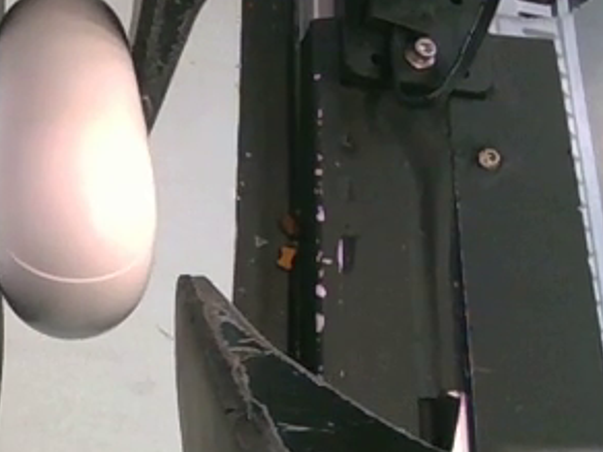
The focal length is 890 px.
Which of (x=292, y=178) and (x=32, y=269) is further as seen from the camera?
(x=292, y=178)

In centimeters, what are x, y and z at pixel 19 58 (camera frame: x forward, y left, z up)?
(13.3, 4.4, 2.6)

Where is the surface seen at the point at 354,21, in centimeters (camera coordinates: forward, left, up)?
(41.3, -2.2, 9.3)

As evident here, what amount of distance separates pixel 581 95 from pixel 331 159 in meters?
0.131

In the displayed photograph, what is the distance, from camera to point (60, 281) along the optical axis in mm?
122

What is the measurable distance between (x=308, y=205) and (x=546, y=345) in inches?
4.28

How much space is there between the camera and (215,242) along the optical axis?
0.363m

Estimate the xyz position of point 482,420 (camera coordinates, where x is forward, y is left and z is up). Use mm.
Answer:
(365, -66, -74)

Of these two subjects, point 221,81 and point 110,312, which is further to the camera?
point 221,81

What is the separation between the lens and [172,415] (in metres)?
0.332

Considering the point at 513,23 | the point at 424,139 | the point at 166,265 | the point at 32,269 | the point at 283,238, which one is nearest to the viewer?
the point at 32,269

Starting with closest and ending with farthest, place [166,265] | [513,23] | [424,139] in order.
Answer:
[166,265] < [424,139] < [513,23]

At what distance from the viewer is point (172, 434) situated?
0.329 metres

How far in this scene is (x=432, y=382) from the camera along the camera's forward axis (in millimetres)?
367

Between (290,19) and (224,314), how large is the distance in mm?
321

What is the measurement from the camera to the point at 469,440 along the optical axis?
362 millimetres

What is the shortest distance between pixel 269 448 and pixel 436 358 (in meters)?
0.297

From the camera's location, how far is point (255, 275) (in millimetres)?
372

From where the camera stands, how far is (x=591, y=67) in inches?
17.93

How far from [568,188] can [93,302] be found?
330mm

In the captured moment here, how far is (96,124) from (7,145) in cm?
1.5

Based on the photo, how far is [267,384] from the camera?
100mm

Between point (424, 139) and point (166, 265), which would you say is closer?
point (166, 265)
